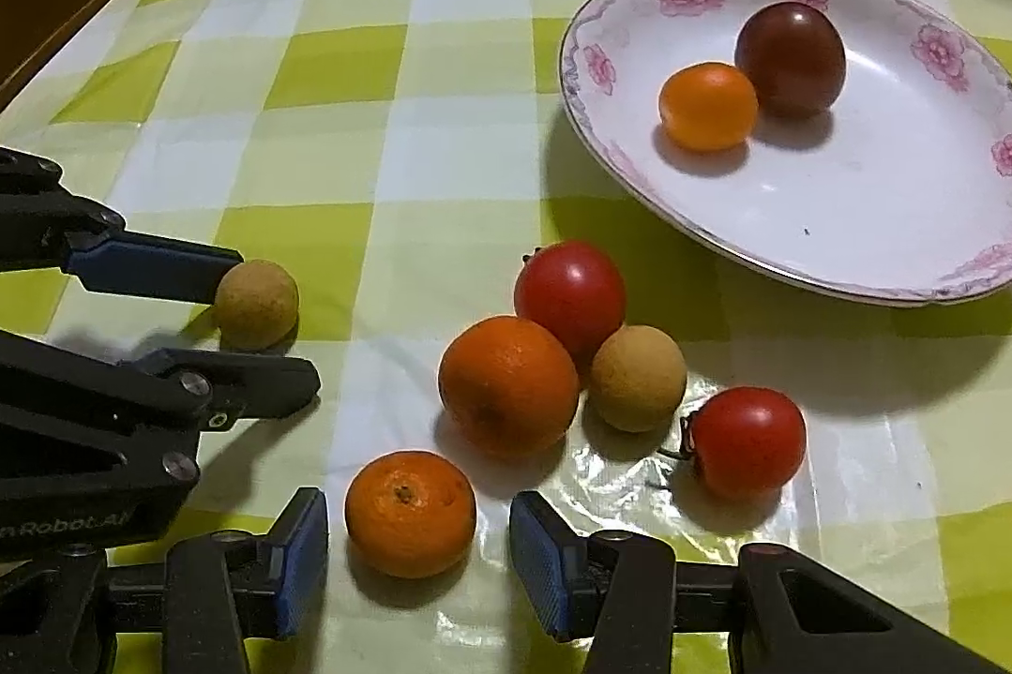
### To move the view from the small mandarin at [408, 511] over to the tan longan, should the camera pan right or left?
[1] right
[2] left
[1] right

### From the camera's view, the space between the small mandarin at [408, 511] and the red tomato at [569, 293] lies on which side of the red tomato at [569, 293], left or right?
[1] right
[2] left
[2] left

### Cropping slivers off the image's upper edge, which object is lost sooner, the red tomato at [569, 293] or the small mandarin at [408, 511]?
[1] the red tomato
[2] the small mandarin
[1] the red tomato

